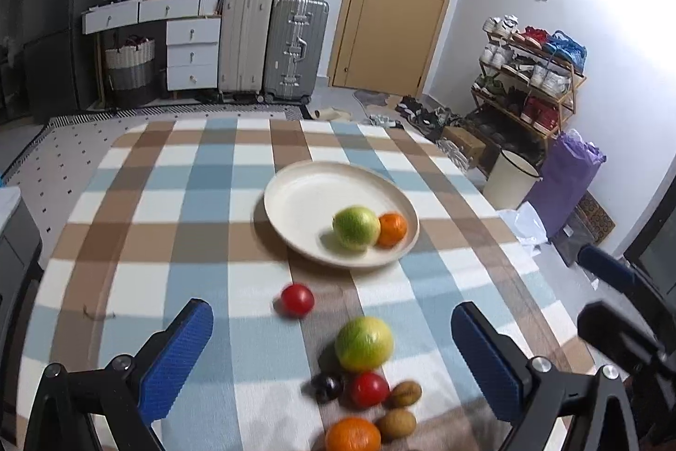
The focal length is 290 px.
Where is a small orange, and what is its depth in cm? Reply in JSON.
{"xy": [392, 230], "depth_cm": 33.0}
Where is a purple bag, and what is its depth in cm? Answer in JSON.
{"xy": [563, 186], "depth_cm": 104.6}
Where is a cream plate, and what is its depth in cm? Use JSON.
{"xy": [292, 179], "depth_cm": 39.4}
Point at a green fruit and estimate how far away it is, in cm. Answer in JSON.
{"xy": [355, 228], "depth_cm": 30.4}
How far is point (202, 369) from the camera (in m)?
0.199
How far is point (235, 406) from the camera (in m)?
0.183
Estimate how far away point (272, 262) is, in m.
0.301
